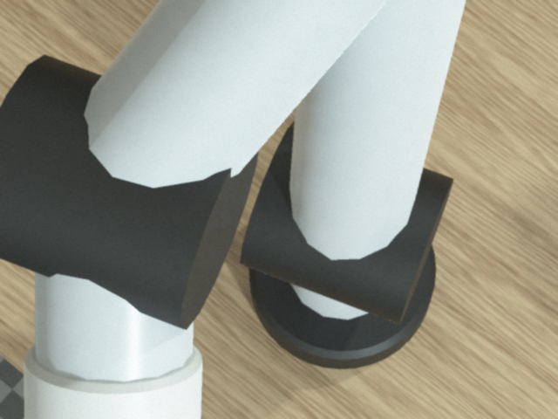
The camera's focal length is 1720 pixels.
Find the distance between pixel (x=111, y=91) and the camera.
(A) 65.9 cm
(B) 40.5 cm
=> (A) 65.9 cm
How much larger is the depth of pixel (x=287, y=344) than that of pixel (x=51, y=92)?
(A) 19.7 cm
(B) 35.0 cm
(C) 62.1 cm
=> (B) 35.0 cm
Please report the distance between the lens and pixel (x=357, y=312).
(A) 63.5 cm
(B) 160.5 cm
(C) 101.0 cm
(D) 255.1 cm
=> (C) 101.0 cm
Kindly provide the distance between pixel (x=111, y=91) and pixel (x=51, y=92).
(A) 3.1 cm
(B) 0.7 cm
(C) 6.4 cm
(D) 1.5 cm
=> (A) 3.1 cm
